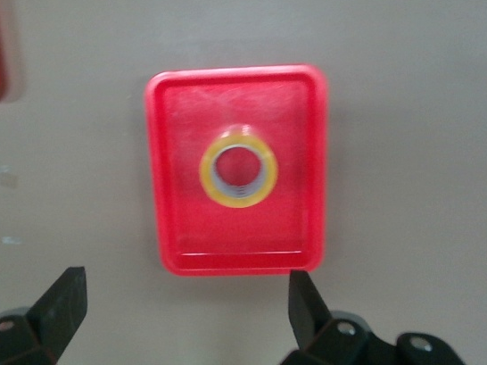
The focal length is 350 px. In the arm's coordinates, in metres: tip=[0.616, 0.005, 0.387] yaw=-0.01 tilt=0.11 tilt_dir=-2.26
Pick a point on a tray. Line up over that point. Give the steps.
Tray: pixel (185, 115)
Where the gripper would land: (219, 145)
Offset right in the picture ~ -0.054 m
Offset up in the picture ~ 0.040 m
Picture right, in the arm's axes = (cos(yaw), sin(yaw)) = (cos(-0.01), sin(-0.01)) = (1.000, -0.010)
Picture up, in the arm's axes = (-sin(yaw), cos(yaw)) = (0.010, 1.000)
Move = offset right * picture right + offset up * picture up = -0.054 * (1.000, -0.010) + 0.040 * (0.010, 1.000) = (-0.054, 0.041) m
Goal = tip + move = (0.616, 0.005) + (-0.054, 0.041) = (0.562, 0.046) m
Length of the move = sqrt((-0.054)**2 + 0.041**2) = 0.068 m
Lined up already (within 0.02 m)? 0.068 >= 0.02, so no
